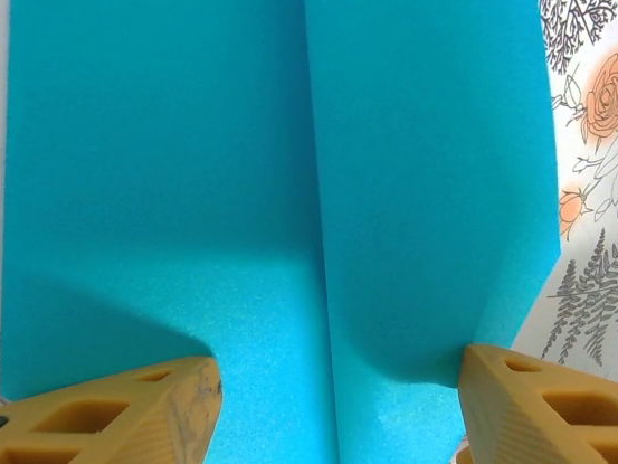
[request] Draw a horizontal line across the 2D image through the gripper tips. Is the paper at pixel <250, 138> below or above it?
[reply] above
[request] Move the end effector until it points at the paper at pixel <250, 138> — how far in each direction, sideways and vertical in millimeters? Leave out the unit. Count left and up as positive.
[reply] [15, 49]
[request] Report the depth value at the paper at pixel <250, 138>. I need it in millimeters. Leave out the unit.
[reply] 78
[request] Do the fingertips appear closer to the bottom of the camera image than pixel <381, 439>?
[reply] no
